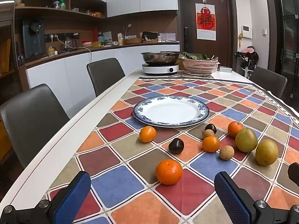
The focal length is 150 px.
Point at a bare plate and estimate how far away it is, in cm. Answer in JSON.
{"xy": [171, 110], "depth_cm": 43.7}
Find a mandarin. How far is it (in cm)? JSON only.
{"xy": [168, 171], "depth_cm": 20.2}
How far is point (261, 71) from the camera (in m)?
0.771
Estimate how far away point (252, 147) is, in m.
0.239
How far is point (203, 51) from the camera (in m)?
2.168
